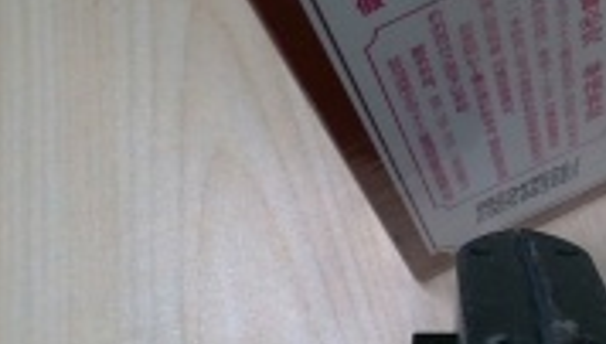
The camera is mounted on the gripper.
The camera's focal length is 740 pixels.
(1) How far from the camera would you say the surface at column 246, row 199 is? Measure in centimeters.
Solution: About 14.3 centimeters.
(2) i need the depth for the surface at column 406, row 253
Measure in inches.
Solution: About 4.1 inches.
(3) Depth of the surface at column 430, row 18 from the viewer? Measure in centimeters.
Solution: About 7.7 centimeters.
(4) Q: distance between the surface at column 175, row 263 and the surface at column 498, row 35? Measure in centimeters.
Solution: About 8.1 centimeters.
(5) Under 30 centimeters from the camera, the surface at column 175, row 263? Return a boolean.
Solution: True
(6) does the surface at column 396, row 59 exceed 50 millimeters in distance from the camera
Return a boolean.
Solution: True
